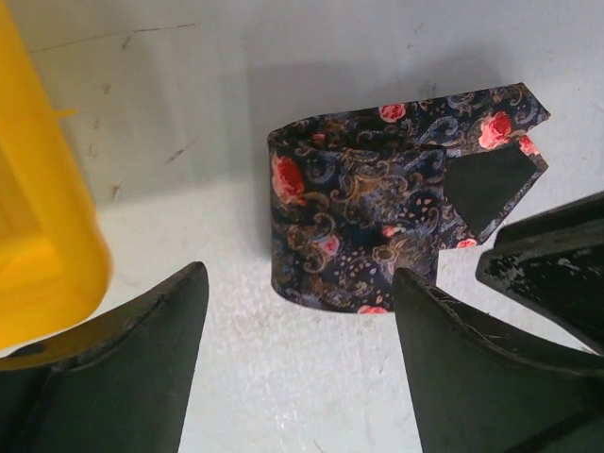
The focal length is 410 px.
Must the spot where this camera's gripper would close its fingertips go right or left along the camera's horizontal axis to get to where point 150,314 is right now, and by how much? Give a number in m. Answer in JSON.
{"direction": "left", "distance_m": 0.034}

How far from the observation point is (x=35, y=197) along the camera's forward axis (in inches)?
4.47

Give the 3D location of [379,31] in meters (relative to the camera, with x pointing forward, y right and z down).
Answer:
(0.183, 0.035, -0.088)

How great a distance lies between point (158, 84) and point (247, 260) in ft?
0.292

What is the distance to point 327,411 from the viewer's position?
0.244 m

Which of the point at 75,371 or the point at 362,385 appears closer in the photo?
the point at 75,371

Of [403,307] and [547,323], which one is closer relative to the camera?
[403,307]

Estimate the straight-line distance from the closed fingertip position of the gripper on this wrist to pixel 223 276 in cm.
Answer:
6.4

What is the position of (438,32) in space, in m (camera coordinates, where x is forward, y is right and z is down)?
(0.189, 0.064, -0.091)

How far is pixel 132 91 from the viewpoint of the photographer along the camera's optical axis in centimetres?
16.7

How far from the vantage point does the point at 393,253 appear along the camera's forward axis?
15.8 cm

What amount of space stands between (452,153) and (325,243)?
0.089 m

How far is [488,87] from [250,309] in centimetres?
16.6

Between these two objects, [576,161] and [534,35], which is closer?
[534,35]

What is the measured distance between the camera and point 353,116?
0.183m

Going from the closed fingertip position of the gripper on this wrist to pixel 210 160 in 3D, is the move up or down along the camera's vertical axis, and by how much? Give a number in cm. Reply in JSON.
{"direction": "up", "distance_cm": 4.8}

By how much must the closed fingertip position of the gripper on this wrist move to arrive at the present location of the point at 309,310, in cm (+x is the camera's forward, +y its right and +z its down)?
(7.0, 0.6, 2.8)

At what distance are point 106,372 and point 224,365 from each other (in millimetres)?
150

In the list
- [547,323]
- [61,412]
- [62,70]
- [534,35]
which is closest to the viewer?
[61,412]

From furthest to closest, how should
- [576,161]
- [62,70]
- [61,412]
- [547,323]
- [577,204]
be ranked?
1. [547,323]
2. [576,161]
3. [62,70]
4. [577,204]
5. [61,412]

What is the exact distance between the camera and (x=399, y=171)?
0.148m

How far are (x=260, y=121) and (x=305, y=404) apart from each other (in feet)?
0.536

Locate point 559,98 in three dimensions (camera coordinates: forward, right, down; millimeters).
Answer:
(215, 138, -69)

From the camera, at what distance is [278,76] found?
0.179 m

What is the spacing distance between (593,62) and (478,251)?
0.382 feet

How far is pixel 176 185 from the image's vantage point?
0.600 feet

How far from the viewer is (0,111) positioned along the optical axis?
0.106 m
